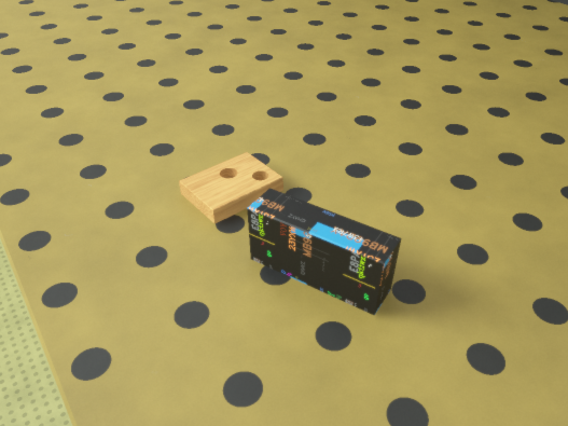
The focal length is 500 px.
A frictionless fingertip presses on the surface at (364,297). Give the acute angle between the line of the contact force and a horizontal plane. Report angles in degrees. 0°
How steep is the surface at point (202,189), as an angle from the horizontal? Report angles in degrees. 0°
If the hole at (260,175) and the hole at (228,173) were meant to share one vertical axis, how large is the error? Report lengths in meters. 0.024 metres
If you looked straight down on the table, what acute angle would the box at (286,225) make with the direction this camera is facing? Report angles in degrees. 57°
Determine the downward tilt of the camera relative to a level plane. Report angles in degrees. 39°
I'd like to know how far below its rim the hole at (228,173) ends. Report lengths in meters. 0.007 metres
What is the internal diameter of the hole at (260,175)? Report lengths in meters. 0.012 metres
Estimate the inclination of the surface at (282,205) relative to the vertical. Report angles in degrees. 90°
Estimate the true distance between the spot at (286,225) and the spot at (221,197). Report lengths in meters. 0.084 metres
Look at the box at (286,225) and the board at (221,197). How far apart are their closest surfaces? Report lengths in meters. 0.038 metres
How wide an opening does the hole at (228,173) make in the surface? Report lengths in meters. 0.014 metres
